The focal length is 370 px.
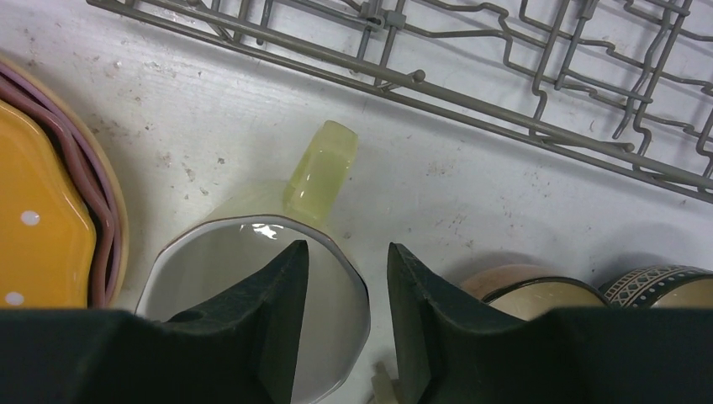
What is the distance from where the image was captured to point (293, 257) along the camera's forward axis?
0.119 m

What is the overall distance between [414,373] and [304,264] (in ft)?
0.194

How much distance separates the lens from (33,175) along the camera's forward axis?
0.536 feet

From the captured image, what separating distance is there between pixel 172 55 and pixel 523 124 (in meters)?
0.225

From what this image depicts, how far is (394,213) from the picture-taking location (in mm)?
251

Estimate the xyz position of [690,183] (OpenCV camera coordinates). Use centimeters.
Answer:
(26.7, -1.4, 28.5)

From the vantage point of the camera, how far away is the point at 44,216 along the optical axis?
17.0 cm

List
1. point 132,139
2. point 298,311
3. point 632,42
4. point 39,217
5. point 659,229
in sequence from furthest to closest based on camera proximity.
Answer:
point 659,229 > point 632,42 > point 132,139 > point 39,217 > point 298,311

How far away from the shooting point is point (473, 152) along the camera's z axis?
0.818ft

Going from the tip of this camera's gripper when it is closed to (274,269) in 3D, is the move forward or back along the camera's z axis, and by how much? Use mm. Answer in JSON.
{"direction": "back", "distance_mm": 43}

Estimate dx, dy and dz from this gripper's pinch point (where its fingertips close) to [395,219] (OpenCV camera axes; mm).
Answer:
(32, -6, 102)

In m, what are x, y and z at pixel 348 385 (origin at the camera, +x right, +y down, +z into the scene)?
(-0.004, 0.140, 0.278)

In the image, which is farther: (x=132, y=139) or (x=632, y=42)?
(x=632, y=42)

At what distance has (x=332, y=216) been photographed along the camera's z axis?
244 millimetres

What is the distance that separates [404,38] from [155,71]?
0.482 feet

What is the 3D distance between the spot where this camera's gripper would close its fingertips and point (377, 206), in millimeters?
101

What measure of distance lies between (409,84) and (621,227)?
0.679ft

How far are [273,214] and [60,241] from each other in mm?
124

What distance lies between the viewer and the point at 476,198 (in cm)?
25.8

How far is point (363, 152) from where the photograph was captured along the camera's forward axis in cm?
23.7

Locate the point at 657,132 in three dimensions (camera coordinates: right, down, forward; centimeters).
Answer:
(22.4, -5.1, 26.6)

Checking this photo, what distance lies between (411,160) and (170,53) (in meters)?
0.158

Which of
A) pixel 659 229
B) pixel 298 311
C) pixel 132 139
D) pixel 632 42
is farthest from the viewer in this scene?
pixel 659 229

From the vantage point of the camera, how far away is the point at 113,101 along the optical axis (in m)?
0.206

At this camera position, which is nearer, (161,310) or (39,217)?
(161,310)

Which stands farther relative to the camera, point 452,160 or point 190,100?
point 452,160

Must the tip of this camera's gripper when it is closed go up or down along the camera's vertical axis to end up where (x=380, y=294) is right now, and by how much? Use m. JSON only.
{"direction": "down", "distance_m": 0.049}
